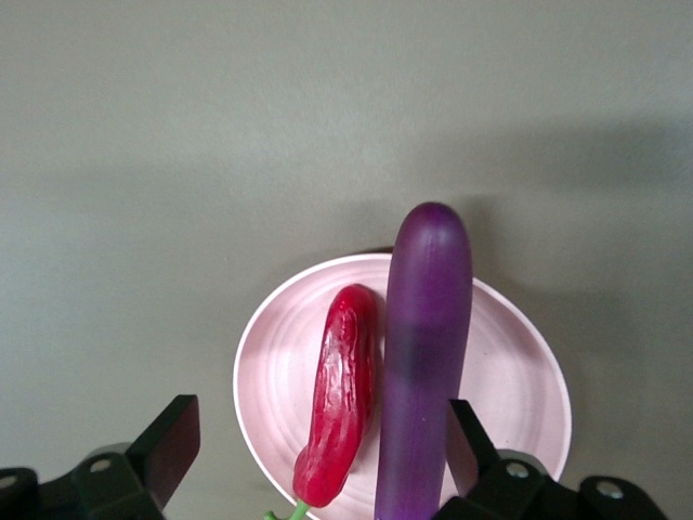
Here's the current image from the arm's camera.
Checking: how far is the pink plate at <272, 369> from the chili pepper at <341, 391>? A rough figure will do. 0.06 m
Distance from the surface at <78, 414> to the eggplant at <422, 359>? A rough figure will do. 0.32 m
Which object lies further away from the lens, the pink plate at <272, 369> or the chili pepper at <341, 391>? the pink plate
